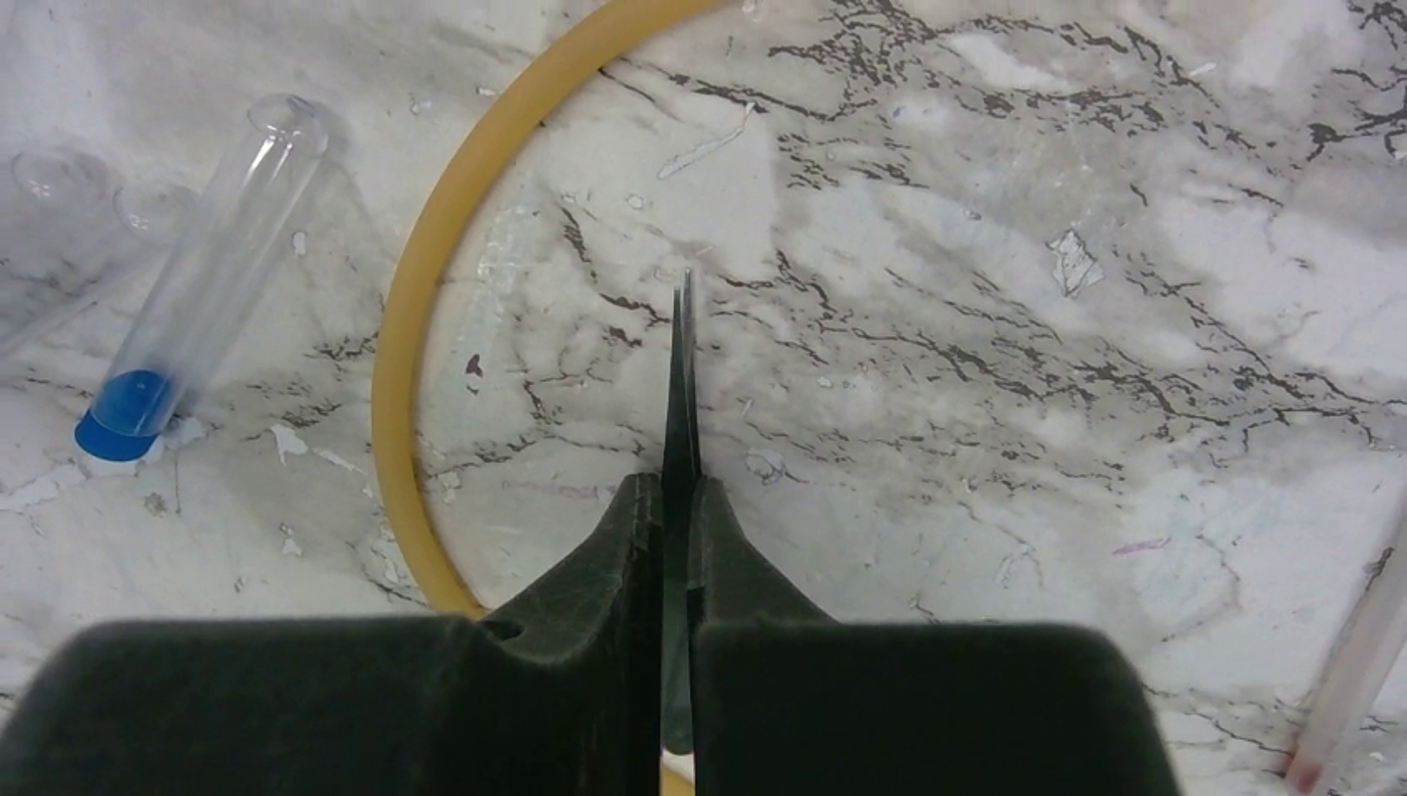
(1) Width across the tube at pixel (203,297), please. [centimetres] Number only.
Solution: 1.8
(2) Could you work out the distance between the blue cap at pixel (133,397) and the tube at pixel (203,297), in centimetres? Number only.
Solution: 2.4
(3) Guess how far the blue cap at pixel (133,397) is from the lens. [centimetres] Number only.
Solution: 14.0
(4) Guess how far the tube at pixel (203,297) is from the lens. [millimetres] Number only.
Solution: 139
